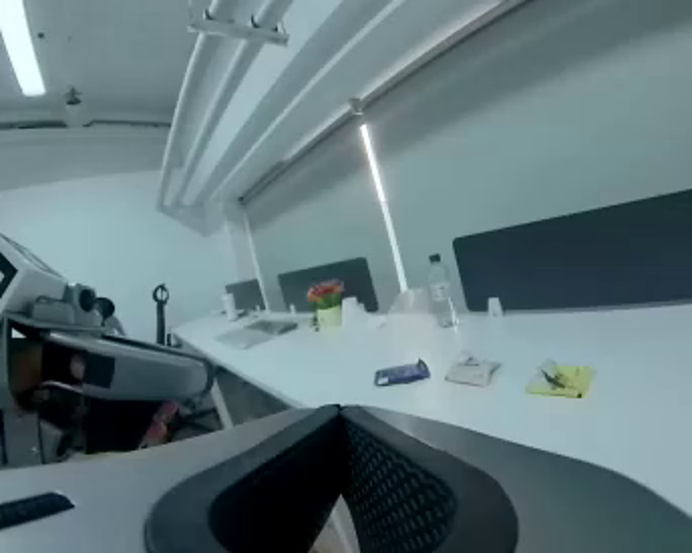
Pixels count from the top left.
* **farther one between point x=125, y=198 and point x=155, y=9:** point x=125, y=198
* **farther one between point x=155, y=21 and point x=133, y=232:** point x=133, y=232
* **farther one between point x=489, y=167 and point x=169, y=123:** point x=169, y=123
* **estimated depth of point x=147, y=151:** 3.03 metres
